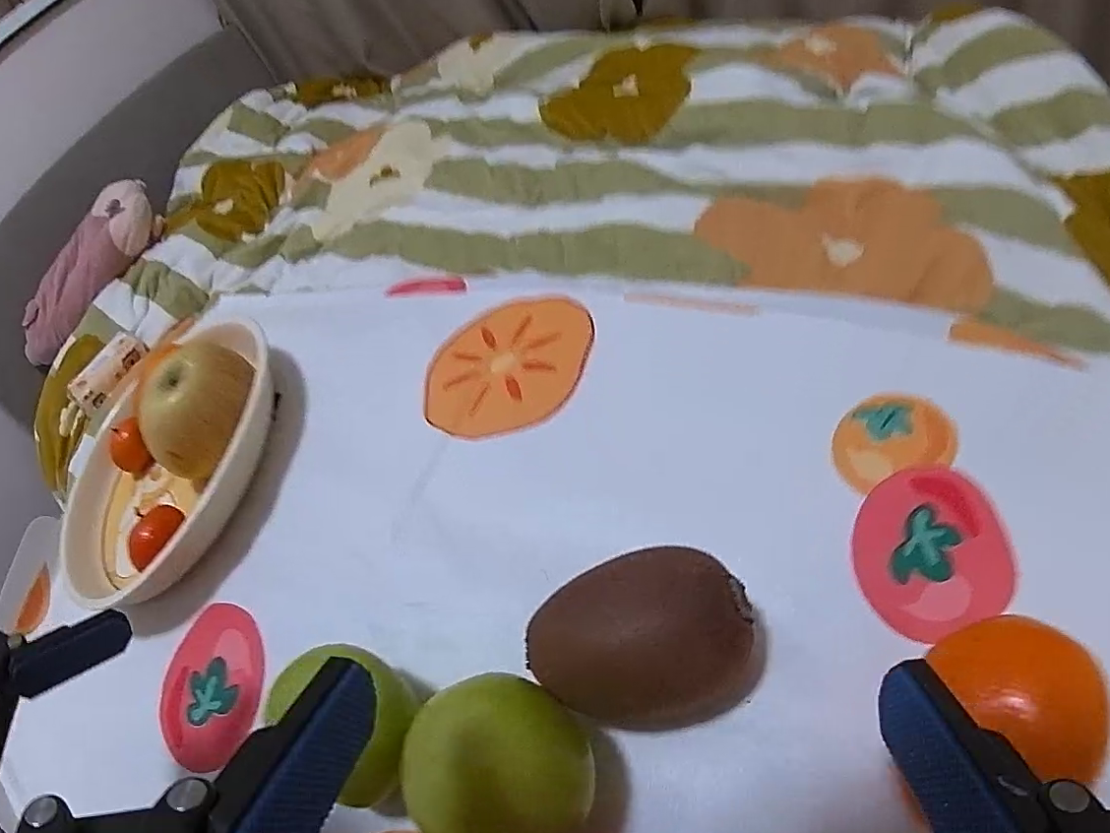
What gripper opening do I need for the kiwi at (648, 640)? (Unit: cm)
6.5cm
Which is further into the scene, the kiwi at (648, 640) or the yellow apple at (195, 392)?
the yellow apple
